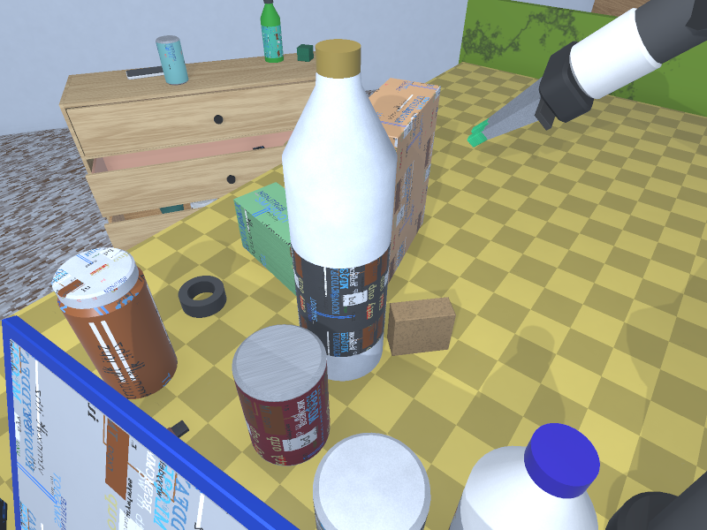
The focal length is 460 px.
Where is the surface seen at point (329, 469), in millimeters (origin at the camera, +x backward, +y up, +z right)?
(-295, -131, -16)

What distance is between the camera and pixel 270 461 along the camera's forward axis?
1.322 feet

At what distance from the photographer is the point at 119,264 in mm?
390

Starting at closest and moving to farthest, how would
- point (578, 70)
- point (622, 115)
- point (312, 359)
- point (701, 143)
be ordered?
point (312, 359)
point (578, 70)
point (701, 143)
point (622, 115)

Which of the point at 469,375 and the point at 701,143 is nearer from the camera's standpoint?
the point at 469,375

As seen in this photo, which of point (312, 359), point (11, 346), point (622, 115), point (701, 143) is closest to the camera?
point (11, 346)

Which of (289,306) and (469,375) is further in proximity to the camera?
(289,306)

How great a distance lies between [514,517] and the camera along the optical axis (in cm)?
22.6

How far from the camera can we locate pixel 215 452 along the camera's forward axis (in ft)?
1.366

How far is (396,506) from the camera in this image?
278 mm

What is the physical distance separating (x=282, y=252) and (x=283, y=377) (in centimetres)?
21.8

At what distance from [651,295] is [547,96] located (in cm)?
30.4

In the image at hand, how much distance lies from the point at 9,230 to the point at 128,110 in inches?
50.90

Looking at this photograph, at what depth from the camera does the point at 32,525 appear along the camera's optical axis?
0.992 ft

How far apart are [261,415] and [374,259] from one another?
15.1cm

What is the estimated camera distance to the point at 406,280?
588 mm

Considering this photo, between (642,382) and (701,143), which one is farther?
(701,143)

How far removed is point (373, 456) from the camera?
301mm

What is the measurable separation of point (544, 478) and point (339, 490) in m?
0.130

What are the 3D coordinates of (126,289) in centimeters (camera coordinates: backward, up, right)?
(-38.1, -2.0, -18.7)

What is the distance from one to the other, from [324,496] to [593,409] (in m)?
0.304

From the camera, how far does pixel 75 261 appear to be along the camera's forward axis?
15.47 inches

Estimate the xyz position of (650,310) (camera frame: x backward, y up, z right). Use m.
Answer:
(-0.551, -0.054, 0.355)
